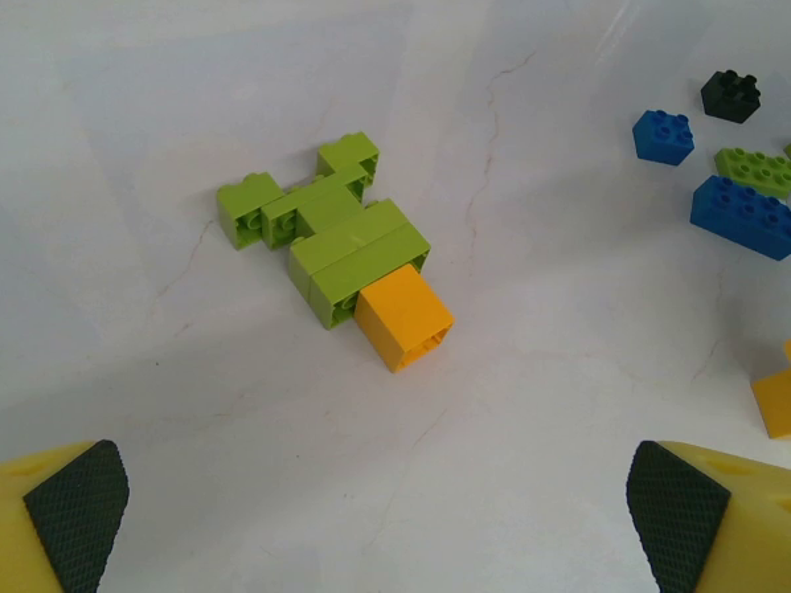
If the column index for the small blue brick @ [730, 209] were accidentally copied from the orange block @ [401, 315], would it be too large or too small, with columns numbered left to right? too small
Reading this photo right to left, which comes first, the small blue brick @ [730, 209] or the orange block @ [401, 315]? the small blue brick
